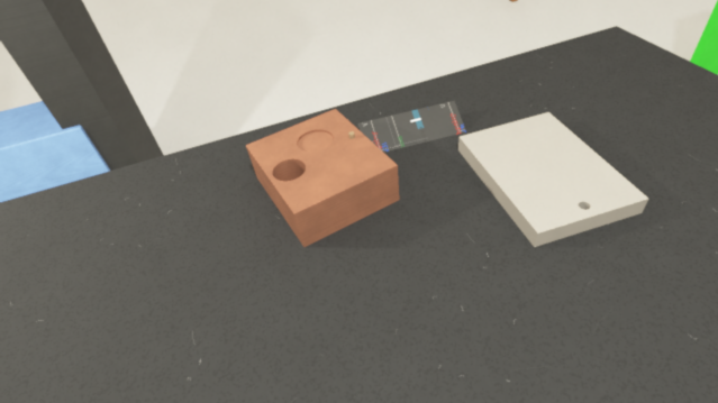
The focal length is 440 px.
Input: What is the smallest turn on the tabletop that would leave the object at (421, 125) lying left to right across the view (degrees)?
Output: 14
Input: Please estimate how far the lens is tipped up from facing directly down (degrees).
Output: 46
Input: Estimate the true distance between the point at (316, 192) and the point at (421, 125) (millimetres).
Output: 240
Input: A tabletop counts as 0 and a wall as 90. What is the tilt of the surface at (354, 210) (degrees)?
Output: 90
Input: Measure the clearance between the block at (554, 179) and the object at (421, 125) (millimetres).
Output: 35
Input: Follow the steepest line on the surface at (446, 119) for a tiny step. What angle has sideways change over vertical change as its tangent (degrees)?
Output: 62
